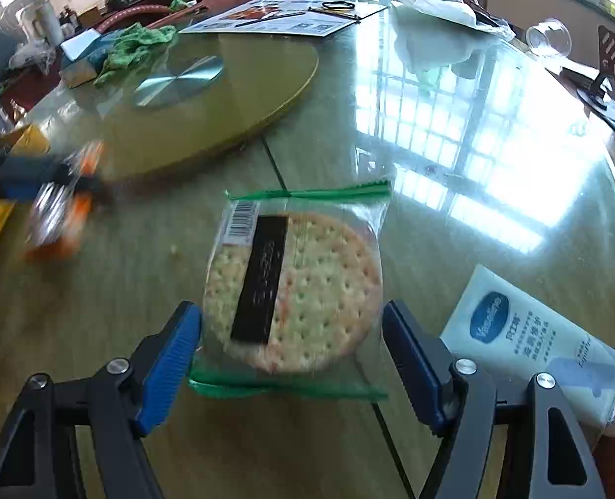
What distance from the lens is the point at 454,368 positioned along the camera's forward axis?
7.4 centimetres

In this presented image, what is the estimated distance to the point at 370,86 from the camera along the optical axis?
0.246m

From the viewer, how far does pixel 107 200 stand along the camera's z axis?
0.225 m

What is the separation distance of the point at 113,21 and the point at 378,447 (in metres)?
1.701

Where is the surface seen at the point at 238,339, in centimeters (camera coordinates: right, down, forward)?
(-2.4, 3.2, 10.1)

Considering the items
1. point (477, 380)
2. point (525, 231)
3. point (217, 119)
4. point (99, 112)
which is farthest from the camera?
point (99, 112)

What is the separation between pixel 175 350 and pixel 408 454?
4.45 inches

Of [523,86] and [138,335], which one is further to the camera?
[523,86]

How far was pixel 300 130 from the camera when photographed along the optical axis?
0.758ft

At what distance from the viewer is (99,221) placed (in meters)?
0.213

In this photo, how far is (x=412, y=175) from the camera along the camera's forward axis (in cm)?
19.3

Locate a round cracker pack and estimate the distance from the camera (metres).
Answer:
[292,289], 0.109 metres

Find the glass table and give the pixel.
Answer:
(464, 150)

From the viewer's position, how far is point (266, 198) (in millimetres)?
130

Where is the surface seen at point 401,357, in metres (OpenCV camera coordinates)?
(0.031, 0.036, 0.092)

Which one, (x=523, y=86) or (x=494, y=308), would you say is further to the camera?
(x=523, y=86)

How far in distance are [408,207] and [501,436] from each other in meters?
0.146

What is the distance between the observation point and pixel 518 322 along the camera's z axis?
12.6 centimetres

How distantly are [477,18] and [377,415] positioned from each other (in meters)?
0.499
